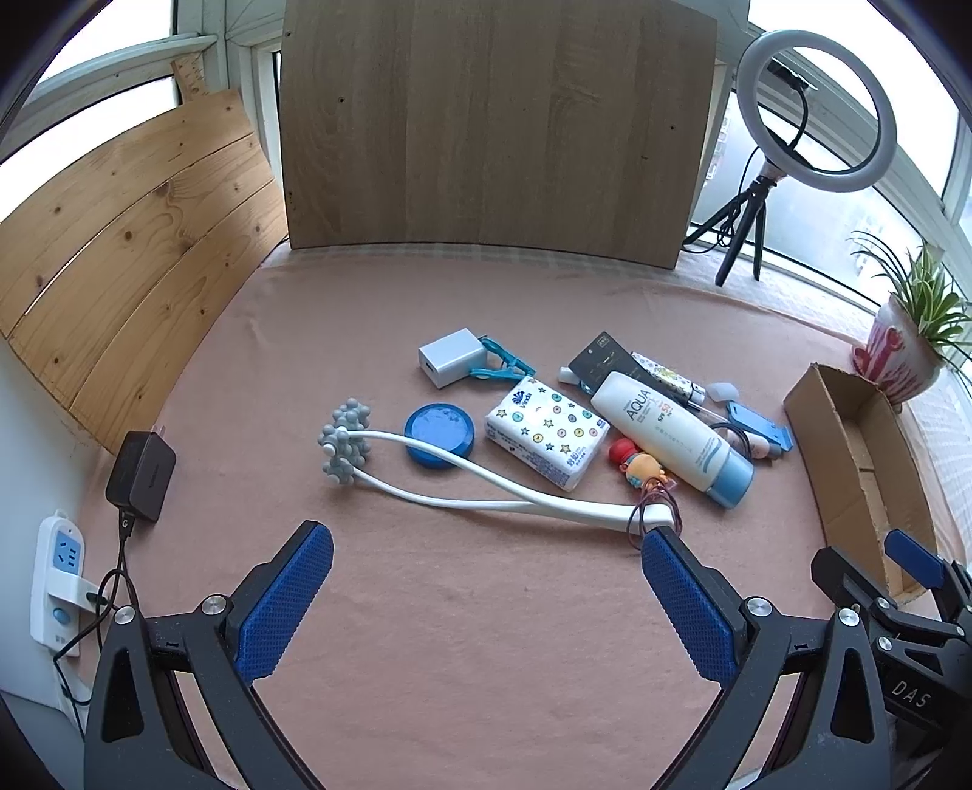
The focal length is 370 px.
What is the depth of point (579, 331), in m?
0.356
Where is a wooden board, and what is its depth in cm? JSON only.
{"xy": [551, 124], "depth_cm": 34.3}
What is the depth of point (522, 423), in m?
0.251
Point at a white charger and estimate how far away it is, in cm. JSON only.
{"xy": [447, 360], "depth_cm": 29.0}
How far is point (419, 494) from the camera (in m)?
0.244
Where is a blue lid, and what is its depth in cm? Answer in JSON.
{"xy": [734, 478], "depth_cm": 23.3}
